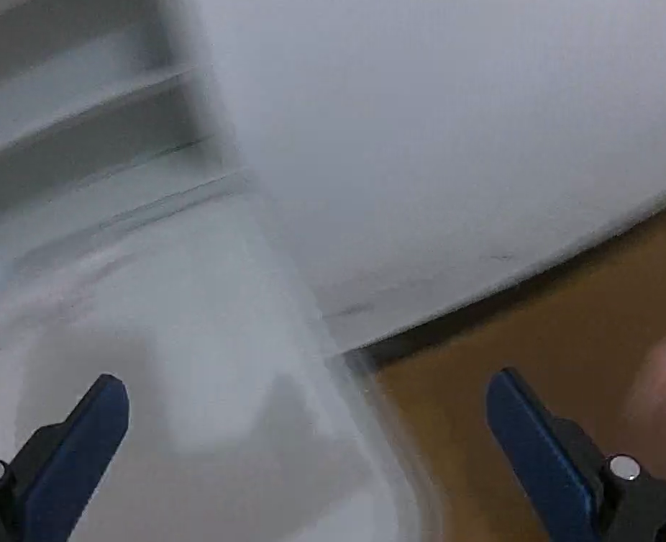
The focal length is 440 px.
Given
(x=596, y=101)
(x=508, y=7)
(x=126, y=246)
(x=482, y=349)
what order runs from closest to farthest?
(x=126, y=246)
(x=508, y=7)
(x=596, y=101)
(x=482, y=349)

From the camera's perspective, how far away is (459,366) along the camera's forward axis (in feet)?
3.402

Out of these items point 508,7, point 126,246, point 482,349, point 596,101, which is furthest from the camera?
point 482,349

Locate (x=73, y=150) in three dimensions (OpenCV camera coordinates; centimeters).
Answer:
(-35.5, -16.4, 51.7)

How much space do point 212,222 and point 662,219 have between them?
1.521 meters

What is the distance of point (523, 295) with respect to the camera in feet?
3.792

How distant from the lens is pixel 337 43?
578 mm

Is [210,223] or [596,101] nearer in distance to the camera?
[210,223]

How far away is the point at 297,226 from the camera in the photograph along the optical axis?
0.743 metres

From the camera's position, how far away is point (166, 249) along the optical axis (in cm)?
38.9

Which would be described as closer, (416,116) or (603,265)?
(416,116)

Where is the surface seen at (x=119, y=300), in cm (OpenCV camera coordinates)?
(-17.7, 2.5, 33.7)

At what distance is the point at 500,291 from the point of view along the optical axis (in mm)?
1142

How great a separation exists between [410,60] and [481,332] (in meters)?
0.731

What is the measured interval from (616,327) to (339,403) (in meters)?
1.080

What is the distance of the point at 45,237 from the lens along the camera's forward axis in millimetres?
469

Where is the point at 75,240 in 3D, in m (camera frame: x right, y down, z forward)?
(-0.293, -0.034, 0.444)

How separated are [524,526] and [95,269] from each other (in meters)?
0.825

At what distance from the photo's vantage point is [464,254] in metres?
0.916

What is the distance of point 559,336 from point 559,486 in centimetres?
110.9

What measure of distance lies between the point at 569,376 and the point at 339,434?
92.1cm

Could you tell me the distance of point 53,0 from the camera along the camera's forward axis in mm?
403

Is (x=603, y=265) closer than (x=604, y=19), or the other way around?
(x=604, y=19)
